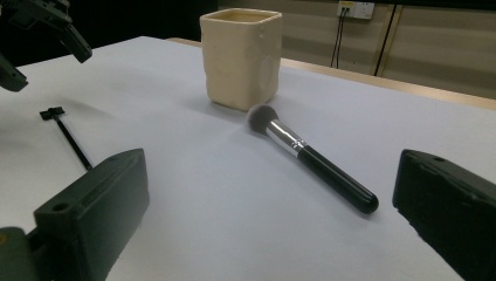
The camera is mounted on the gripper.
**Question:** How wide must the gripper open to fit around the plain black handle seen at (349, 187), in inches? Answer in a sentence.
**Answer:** Edge to edge, the plain black handle seen at (349, 187) spans 0.6 in.

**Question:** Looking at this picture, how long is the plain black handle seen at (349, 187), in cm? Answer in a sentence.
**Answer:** The estimate for the length of the plain black handle seen at (349, 187) is 7.8 cm.

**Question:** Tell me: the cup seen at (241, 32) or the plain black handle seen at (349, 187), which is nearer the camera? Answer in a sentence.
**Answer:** Of the cup seen at (241, 32) and the plain black handle seen at (349, 187), the shallower in depth is the plain black handle.

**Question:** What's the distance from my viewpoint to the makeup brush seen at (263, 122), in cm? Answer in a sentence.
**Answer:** Along the camera's viewing axis, the makeup brush seen at (263, 122) is 27.7 cm out.

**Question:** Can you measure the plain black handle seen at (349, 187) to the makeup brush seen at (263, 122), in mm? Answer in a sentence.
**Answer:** The direct distance between the plain black handle seen at (349, 187) and the makeup brush seen at (263, 122) works out to 114 mm.

